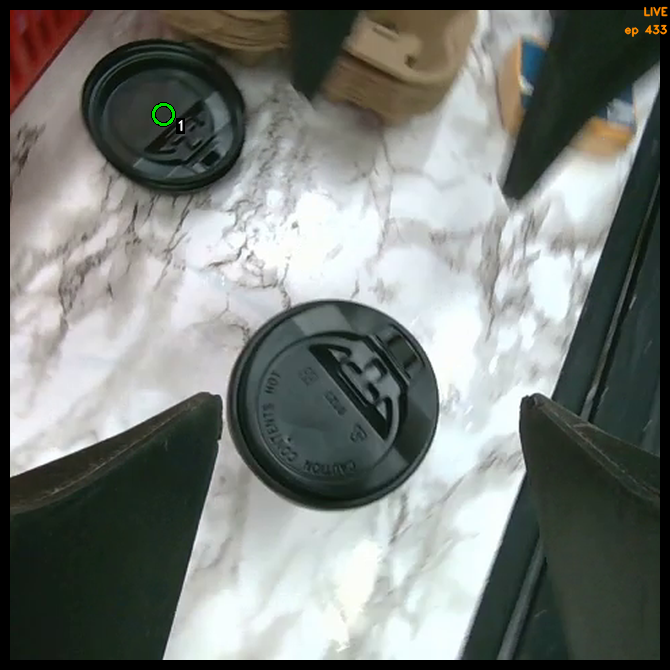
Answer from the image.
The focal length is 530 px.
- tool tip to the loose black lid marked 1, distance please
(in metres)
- 0.276 m.
